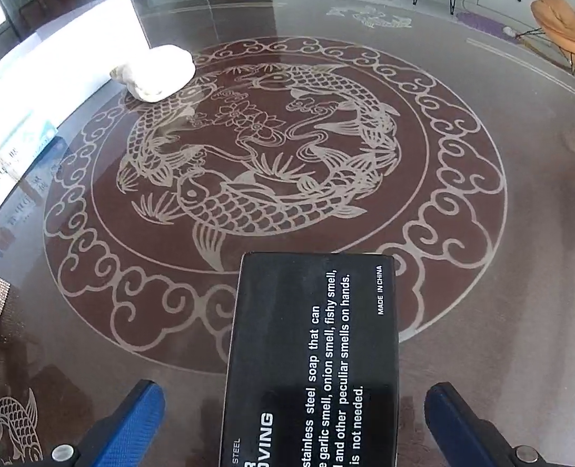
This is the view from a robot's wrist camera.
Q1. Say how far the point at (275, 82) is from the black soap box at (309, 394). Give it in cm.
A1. My estimate is 24.2 cm.

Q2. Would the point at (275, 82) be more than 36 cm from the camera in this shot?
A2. no

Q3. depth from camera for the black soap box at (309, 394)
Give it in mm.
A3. Approximately 93 mm.

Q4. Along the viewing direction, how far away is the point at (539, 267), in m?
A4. I'd say 0.142 m.

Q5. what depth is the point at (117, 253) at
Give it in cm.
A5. The depth is 17.6 cm.

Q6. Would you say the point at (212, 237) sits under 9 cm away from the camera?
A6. no

